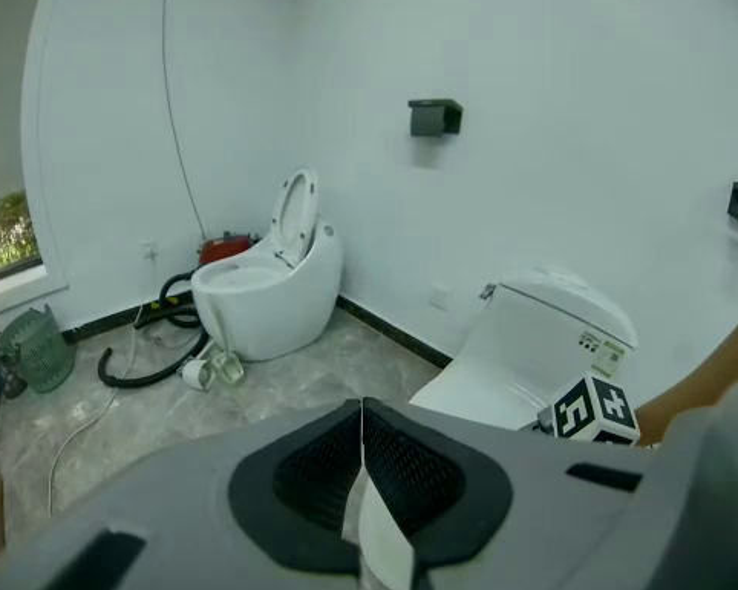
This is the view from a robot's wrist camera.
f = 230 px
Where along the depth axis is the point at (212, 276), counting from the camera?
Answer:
That's 884mm.
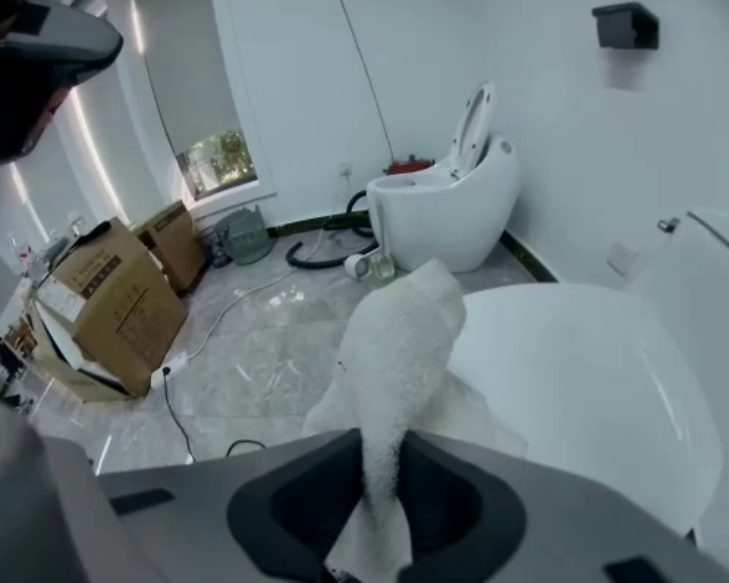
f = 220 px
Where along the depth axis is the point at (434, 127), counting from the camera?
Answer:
That's 1243mm.
